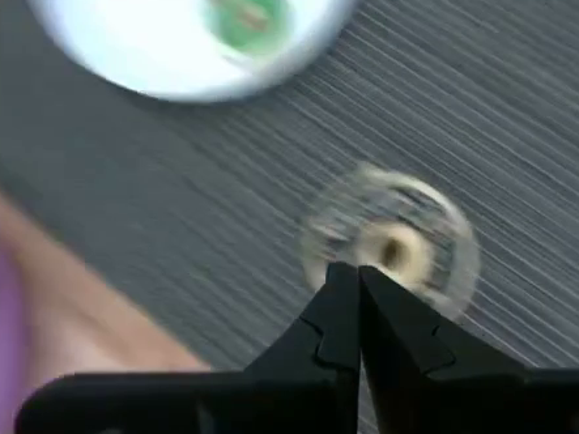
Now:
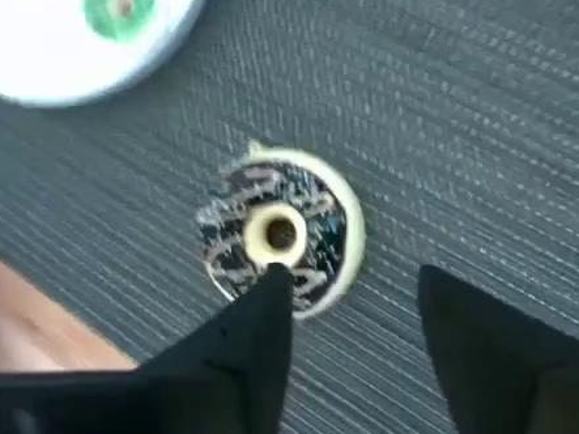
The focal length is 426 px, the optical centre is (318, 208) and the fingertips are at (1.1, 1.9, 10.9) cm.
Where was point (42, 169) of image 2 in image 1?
[134, 165]
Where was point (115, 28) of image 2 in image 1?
[244, 40]
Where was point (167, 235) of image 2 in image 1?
[264, 245]
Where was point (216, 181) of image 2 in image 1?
[326, 197]
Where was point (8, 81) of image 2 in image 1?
[127, 68]
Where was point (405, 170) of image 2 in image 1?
[500, 208]
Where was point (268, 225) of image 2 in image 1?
[387, 243]
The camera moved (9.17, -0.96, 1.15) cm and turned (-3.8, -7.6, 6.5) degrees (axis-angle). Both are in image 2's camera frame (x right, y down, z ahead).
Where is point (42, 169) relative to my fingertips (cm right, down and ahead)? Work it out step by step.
Same point in image 1: (134, 165)
Lens distortion: small
With the camera's turn undone = (134, 165) rotated by (3.8, 7.6, -6.5) degrees = (192, 156)
Parallax in x = 192 − 42 = 150 px
Pixels from centre = 192 − 318 = -126 px
Depth = (focal length × move right − pixels from centre × move ahead) / parallax = (426 × 9.17 − (-126) × 1.15) / 150 = (3906.42 − (-144.9)) / 150 = 4051.32 / 150 = 27.0 cm
Right of the camera ≈ -17.7 cm
Down from the camera ≈ -2.6 cm
Offset = (right, down, depth) − fingertips = (-17.7, -2.6, 27.0) − (1.1, 1.9, 10.9) = (-18.8, -4.5, 16.1) cm
Between the fingers? no
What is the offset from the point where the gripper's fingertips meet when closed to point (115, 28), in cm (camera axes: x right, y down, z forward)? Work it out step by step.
Same point in image 1: (244, 40)
Lens distortion: small
With the camera's turn undone = (244, 40) rotated by (3.8, 7.6, -6.5) degrees = (280, 16)
Parallax in x = 280 − 115 = 165 px
Pixels from centre = 280 − 318 = -38 px
Depth = (focal length × move right − pixels from centre × move ahead) / parallax = (426 × 9.17 − (-38) × 1.15) / 165 = (3906.42 − (-43.7)) / 165 = 3950.12 / 165 = 23.9 cm
Right of the camera ≈ -11.5 cm
Down from the camera ≈ -10.3 cm
Offset = (right, down, depth) − fingertips = (-11.5, -10.3, 23.9) − (1.1, 1.9, 10.9) = (-12.6, -12.2, 13.0) cm
Between the fingers? no
